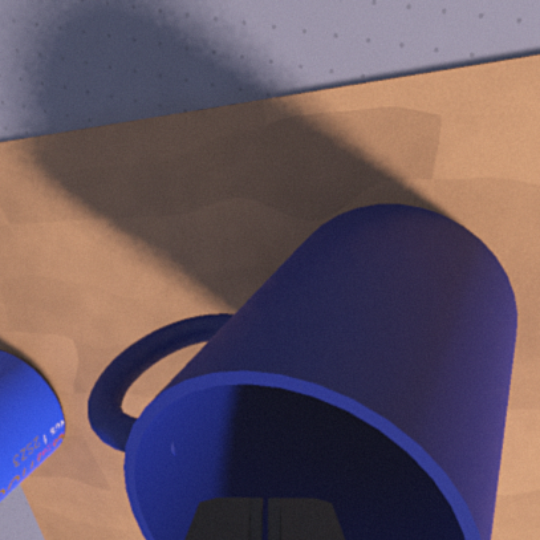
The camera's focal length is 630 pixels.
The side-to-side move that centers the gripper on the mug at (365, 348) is 2 centimetres right.
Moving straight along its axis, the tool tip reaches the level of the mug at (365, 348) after 4 centimetres.
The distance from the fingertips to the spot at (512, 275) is 14 centimetres.
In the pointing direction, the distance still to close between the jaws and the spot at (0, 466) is 13 centimetres.
